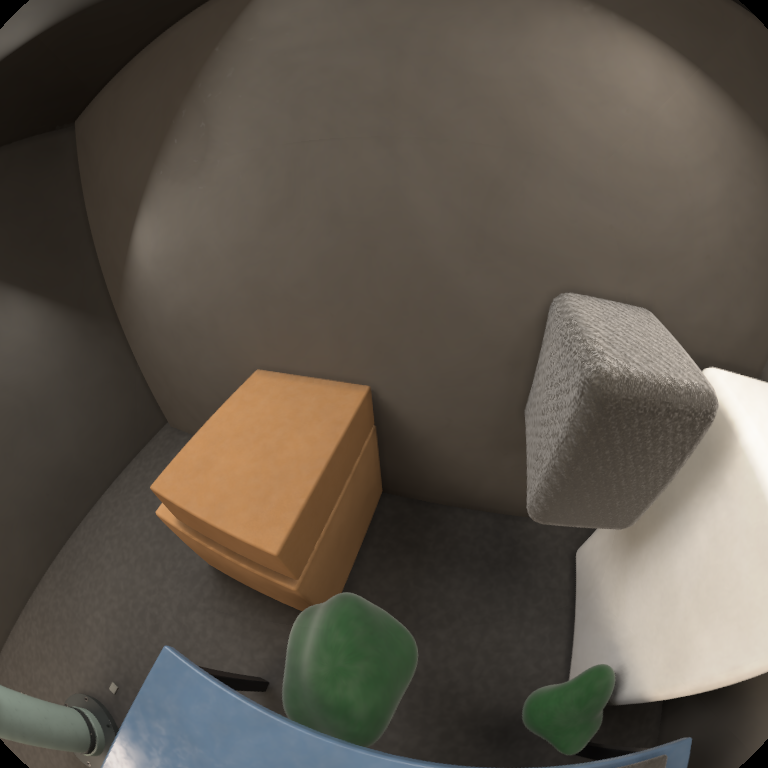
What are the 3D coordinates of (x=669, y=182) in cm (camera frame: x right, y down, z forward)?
(82.2, -58.0, 50.2)

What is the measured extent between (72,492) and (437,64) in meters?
3.03

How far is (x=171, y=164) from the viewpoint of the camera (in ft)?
2.97

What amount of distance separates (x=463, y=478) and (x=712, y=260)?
4.668 feet

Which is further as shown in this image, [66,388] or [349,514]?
[66,388]

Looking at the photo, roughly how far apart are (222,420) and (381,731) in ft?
3.98

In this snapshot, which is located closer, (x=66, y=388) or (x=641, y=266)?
(x=641, y=266)

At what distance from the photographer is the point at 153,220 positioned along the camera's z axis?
110.2 centimetres

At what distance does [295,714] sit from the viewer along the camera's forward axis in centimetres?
48.0

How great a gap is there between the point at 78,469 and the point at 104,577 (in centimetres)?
80.9

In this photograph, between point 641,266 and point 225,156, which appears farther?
point 225,156

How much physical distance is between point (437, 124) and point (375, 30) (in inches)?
15.22

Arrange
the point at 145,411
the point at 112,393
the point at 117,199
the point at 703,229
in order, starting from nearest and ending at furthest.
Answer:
1. the point at 703,229
2. the point at 117,199
3. the point at 112,393
4. the point at 145,411

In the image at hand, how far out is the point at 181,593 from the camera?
46.56 inches

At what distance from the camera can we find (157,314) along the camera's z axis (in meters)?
1.48

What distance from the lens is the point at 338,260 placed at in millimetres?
1009

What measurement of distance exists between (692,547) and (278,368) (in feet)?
5.58

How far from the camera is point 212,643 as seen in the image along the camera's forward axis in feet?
3.25

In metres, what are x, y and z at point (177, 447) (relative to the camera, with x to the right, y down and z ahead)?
(-1.623, 0.499, 2.078)

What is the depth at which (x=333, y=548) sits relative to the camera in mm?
1102

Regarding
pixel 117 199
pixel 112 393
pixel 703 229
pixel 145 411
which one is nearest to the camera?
pixel 703 229

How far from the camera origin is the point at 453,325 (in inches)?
40.49

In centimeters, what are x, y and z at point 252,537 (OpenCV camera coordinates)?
(-36.9, 43.1, 76.0)
